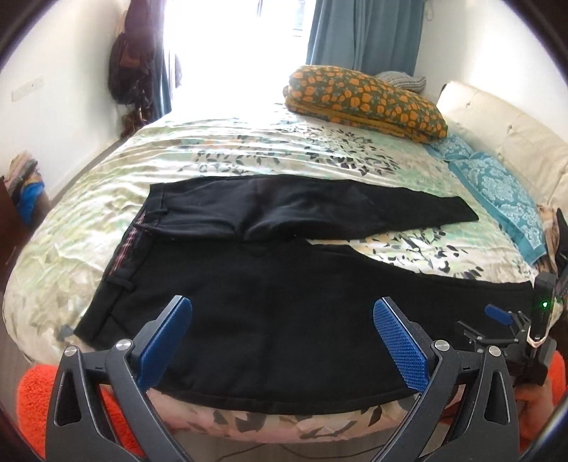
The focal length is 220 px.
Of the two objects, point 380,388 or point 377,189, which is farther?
point 377,189

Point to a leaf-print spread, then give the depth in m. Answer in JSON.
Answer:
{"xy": [249, 153], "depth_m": 0.579}

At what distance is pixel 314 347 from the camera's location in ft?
0.699

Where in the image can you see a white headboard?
(515, 135)

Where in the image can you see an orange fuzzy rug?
[32,402]

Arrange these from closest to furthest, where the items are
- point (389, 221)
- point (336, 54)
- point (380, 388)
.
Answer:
point (380, 388) < point (389, 221) < point (336, 54)

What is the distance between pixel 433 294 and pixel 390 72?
95.07 inches

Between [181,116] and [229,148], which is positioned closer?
[229,148]

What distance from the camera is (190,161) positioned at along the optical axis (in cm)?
52.4

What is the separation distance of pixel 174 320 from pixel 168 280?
0.623ft

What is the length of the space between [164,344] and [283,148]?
2.116 feet

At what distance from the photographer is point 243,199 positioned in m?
0.389

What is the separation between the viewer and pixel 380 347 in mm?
218

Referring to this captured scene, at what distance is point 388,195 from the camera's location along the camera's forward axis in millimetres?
509

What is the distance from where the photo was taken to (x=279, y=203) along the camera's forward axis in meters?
0.408

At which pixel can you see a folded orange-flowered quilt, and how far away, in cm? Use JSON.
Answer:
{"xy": [366, 100], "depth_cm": 87.9}

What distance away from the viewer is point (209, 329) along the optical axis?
21.1 centimetres

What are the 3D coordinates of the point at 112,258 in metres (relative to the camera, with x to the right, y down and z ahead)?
(-0.261, 0.036, 0.264)

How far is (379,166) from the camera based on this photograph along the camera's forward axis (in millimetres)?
677

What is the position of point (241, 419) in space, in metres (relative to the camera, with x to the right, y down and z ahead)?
(-0.039, 0.180, 0.155)
